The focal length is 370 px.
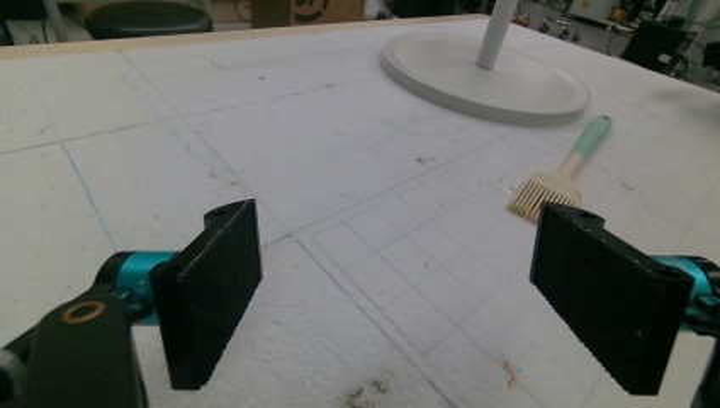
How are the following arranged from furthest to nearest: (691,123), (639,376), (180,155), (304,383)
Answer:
(691,123) → (180,155) → (304,383) → (639,376)

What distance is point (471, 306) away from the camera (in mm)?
153

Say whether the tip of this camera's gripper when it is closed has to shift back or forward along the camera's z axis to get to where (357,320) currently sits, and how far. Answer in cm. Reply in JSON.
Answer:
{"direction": "forward", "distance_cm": 2.7}

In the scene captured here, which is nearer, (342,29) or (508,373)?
(508,373)

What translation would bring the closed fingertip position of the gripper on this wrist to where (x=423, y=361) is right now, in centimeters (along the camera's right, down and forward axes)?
(1.3, 4.9, 1.8)

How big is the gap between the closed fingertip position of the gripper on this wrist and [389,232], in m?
0.068

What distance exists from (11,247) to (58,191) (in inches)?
1.38

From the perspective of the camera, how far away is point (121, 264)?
0.249 feet

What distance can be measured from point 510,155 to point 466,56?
7.10 inches

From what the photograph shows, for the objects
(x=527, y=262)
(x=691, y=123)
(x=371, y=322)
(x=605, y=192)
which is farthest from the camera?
(x=691, y=123)

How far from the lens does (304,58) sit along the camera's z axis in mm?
346

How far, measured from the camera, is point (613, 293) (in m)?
0.072

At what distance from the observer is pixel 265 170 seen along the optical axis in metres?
0.203

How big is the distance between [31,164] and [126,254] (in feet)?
0.500

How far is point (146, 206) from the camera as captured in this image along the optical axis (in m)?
0.169

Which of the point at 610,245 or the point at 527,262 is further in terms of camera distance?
the point at 527,262

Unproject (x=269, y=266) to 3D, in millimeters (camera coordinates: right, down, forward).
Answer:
(-38, 26, 154)

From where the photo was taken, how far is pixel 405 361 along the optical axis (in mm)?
130

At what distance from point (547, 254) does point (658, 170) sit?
259mm

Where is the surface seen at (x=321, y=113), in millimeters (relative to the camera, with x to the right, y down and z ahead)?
(-28, -66, 267)

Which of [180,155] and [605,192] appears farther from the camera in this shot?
[605,192]

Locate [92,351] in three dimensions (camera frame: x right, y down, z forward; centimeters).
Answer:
(-3.7, 2.0, 5.0)

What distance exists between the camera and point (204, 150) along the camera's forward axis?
0.687 feet

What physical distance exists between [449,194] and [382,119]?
0.090 m

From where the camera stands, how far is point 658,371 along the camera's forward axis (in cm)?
6.5

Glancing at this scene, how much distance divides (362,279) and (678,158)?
30.7cm

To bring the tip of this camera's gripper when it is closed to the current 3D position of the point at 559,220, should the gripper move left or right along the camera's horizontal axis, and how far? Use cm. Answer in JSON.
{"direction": "right", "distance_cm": 4.0}
